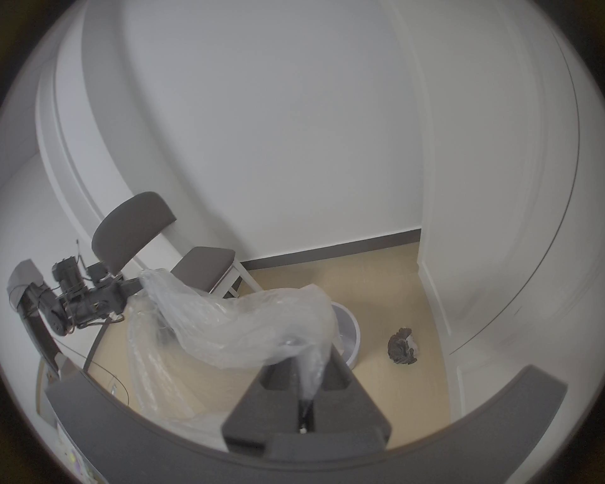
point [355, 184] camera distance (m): 0.648
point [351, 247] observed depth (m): 0.877
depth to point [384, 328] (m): 0.549
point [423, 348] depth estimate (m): 0.430
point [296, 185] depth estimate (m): 0.688
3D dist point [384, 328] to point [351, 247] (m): 0.454
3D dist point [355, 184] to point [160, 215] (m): 0.863
